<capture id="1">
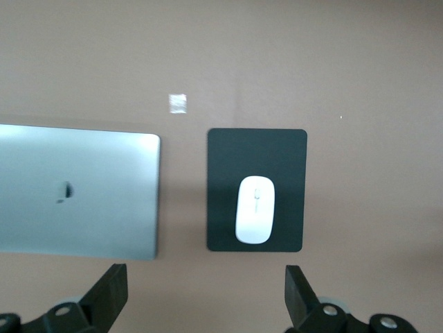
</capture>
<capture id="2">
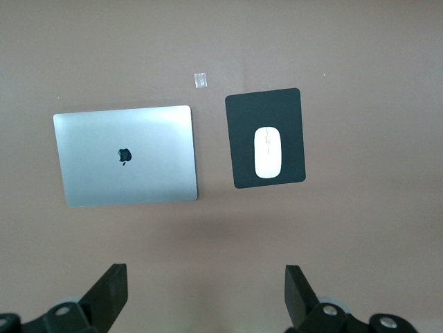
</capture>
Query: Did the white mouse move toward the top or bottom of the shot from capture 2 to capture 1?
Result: Bottom
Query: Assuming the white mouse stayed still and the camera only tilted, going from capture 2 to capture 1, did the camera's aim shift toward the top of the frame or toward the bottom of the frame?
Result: Toward the top of the frame
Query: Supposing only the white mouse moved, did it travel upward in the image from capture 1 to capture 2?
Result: Yes
